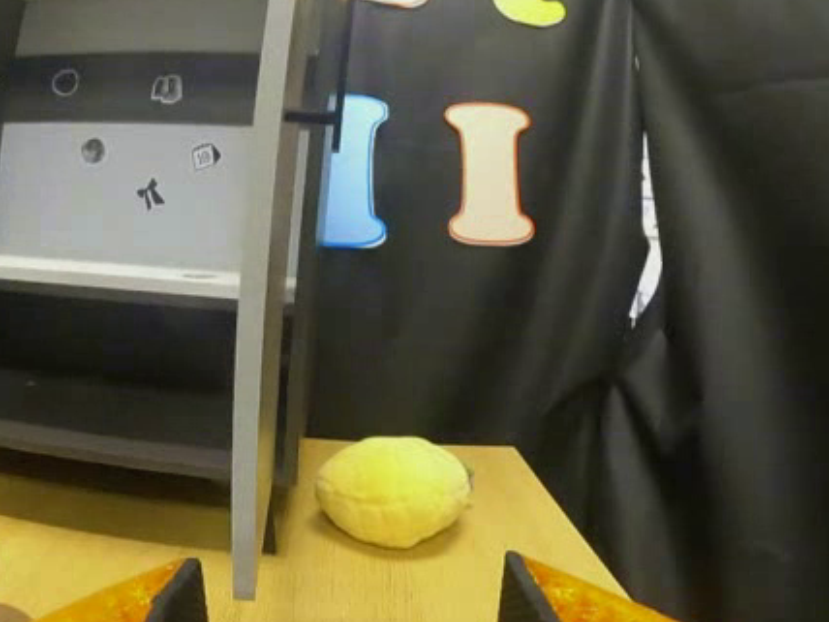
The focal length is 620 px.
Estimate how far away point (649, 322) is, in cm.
109.2
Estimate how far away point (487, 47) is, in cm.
104.6
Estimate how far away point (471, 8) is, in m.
1.036
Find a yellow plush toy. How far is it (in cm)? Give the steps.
Pixel: (390, 483)
Edge pixels: (316, 492), (469, 492)
Span in the image = 469 - 316 = 153 px
True span ≈ 18.8 cm
Distance from the camera = focal length · true span / span in the image = 620 · 18.8 / 153 = 76.2 cm
